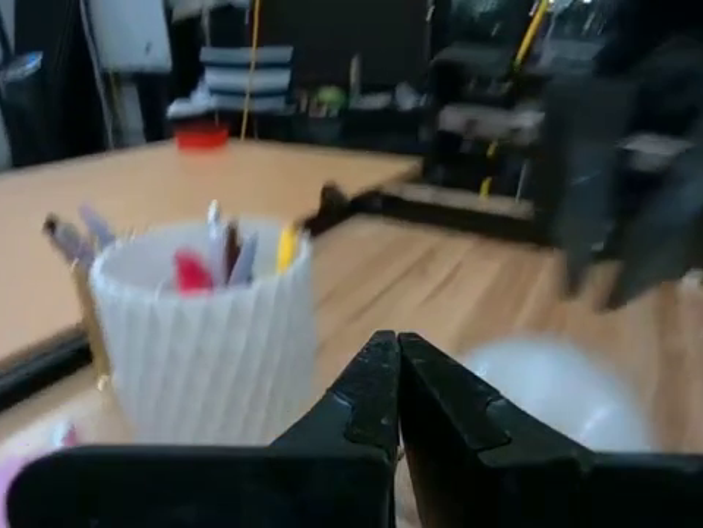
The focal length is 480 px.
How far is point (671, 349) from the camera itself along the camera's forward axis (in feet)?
1.289

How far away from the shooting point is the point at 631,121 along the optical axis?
17.1 cm

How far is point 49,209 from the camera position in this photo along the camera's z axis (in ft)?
2.473

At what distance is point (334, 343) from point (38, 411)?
8.70 inches

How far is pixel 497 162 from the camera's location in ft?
0.729

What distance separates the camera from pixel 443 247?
0.600 m

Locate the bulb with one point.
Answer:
(542, 392)

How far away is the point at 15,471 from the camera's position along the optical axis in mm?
239

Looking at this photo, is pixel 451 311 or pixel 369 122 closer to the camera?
pixel 451 311

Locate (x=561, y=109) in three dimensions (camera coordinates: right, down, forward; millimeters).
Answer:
(74, -55, 169)

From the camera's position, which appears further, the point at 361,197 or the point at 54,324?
the point at 361,197

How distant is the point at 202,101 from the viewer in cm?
258.2

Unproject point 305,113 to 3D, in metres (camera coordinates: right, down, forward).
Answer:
(-0.234, -0.756, 2.385)

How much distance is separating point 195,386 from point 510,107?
0.195 metres

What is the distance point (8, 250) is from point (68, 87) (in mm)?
4070

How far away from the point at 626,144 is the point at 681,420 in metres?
0.237

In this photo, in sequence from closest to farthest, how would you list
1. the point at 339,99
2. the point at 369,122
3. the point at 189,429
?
the point at 189,429
the point at 369,122
the point at 339,99

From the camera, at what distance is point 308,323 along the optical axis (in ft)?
0.868
